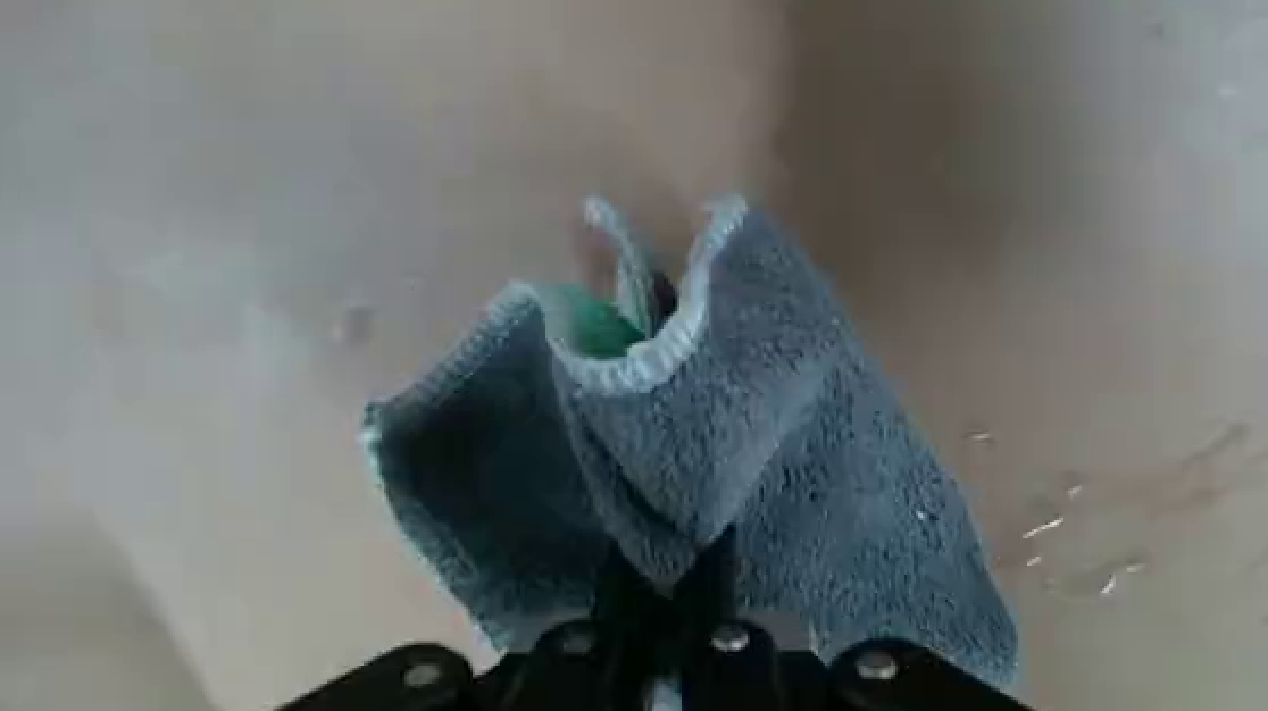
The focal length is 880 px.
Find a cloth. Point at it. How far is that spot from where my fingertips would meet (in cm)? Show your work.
Where the fingertips would meet: pixel (682, 559), depth ≈ 15.6 cm
Cloth: pixel (548, 446), depth ≈ 17.2 cm
Ahead = object depth − fingertip depth = 17.2 − 15.6 = 1.6 cm
Right of the fingertips ≈ -2.7 cm
Down from the fingertips ≈ -1.6 cm
Total distance = √(ahead² + right² + down²) = √(1.6² + (-2.7)² + (-1.6)²) = 3.5 cm
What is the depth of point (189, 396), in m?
0.275
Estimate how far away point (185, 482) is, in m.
0.286
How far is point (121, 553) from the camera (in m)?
0.294
